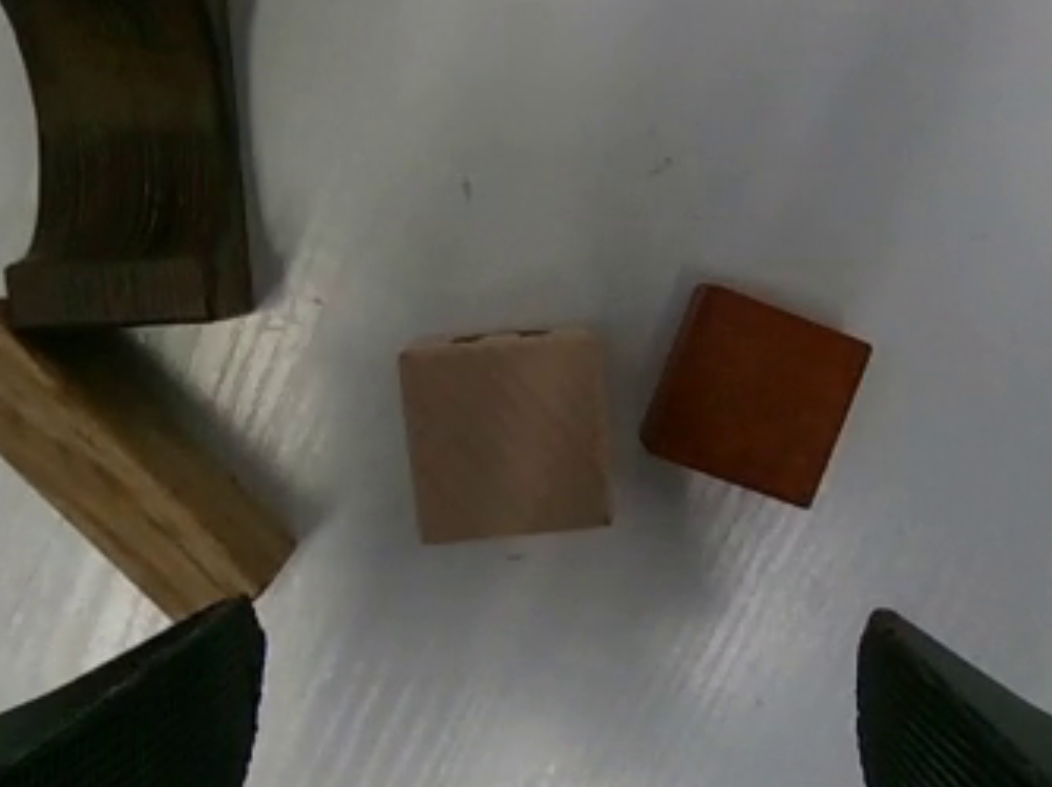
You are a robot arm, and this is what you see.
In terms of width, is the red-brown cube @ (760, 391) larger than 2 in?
No
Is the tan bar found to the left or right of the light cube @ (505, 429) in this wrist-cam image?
Left
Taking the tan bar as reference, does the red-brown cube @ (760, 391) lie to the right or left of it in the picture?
Right
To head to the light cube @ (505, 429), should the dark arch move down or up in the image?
Down
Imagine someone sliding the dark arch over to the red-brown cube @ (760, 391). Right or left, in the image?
Right
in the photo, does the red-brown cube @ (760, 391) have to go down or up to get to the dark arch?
Up
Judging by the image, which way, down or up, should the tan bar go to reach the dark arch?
Up
